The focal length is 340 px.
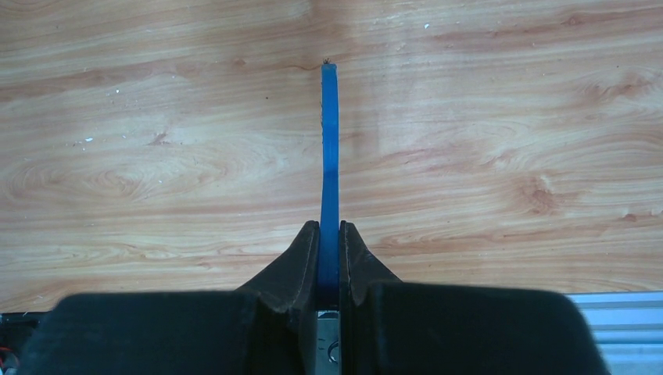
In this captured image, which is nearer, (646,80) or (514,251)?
(646,80)

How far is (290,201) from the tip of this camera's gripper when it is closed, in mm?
186

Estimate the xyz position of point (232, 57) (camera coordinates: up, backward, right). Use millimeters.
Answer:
(110, -285, -82)

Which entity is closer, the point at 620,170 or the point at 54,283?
the point at 620,170

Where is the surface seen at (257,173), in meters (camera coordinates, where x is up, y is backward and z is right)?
(0.012, -0.325, -0.068)

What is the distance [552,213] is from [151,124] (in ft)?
1.266

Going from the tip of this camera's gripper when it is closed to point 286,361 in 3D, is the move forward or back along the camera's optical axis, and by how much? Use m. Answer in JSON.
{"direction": "back", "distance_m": 0.095}

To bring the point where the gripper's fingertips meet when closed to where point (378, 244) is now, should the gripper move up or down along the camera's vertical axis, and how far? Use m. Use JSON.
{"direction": "down", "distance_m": 0.041}

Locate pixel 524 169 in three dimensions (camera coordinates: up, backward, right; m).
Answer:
(0.014, -0.297, 0.175)

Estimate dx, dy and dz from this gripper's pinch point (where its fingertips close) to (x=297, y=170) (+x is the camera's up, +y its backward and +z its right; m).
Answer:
(0.032, -0.170, -0.023)

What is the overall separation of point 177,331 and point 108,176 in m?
0.378

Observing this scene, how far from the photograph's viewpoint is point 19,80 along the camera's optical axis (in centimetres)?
31.3

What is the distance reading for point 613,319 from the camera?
13.62 inches

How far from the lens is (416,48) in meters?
0.269

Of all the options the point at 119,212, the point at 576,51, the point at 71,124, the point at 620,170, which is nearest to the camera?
the point at 576,51

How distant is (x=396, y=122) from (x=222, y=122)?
15.7 centimetres

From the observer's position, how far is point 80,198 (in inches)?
14.06

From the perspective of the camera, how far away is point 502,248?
32.8 centimetres

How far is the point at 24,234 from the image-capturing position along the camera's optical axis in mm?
385

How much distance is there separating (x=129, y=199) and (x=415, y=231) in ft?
0.979

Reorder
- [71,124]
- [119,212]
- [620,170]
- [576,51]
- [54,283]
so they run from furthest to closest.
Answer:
[54,283] → [119,212] → [71,124] → [620,170] → [576,51]

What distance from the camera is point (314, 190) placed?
1.067ft

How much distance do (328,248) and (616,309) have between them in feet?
1.278

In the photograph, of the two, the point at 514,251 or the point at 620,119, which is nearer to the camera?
the point at 620,119

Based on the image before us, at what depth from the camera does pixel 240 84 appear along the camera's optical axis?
0.294 m

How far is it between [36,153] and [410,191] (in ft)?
1.249

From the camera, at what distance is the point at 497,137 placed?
288 millimetres
